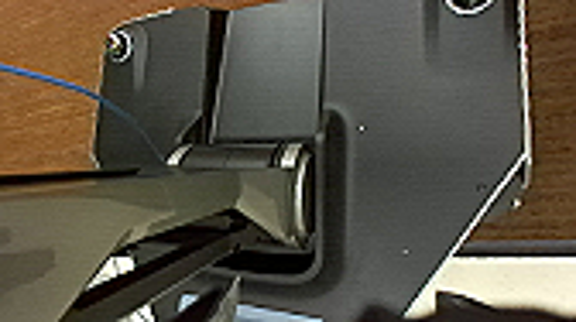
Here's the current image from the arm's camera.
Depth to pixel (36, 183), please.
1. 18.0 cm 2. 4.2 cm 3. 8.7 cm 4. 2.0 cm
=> 1
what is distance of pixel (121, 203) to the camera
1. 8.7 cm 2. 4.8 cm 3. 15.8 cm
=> 3
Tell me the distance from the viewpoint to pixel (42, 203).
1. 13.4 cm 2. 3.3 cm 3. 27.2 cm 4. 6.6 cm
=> 1
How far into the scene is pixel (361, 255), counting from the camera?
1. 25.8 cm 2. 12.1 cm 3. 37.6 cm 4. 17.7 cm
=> 3
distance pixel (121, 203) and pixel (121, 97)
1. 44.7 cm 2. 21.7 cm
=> 1
